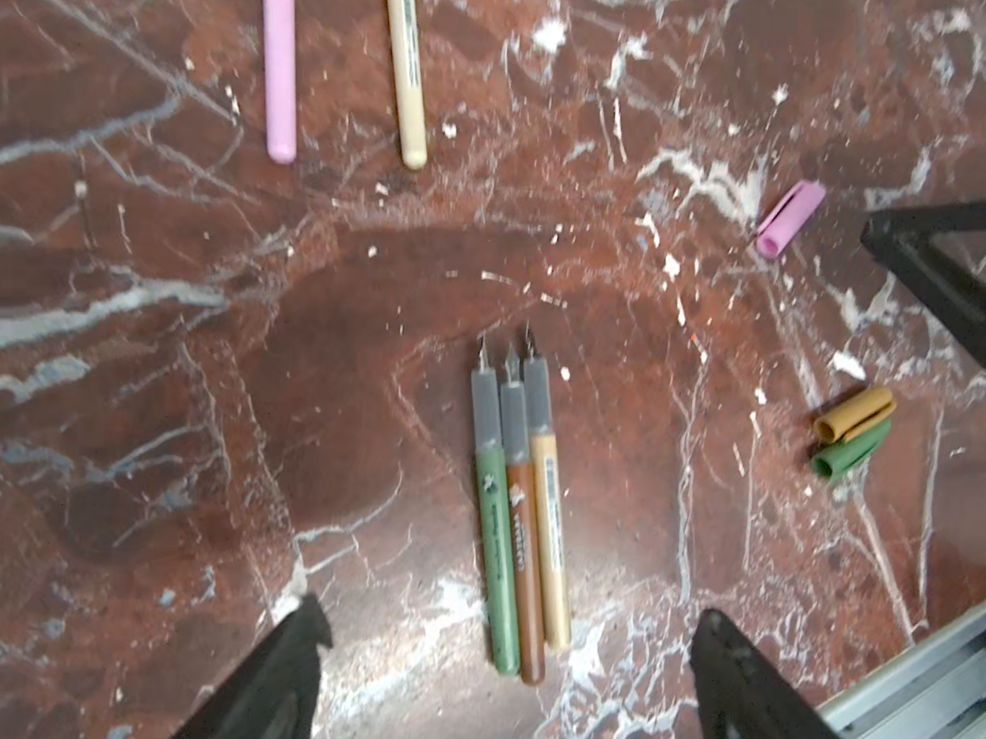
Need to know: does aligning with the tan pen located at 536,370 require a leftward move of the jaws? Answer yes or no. no
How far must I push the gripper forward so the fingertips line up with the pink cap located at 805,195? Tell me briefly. 24.7 cm from the fingertips.
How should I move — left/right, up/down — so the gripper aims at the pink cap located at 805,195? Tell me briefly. 17.8 cm right and 1.8 cm up, then it's aligned.
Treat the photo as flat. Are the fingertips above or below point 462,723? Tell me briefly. The fingertips appear above point 462,723 in the photo.
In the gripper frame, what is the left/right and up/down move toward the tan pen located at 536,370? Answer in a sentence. The sideways and vertical offset from the gripper's axis to the tan pen located at 536,370 is 1.6 cm right and 2.6 cm down.
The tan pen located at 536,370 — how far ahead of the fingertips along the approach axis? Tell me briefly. Roughly 13.6 cm.
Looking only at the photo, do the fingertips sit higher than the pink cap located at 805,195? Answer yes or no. No.
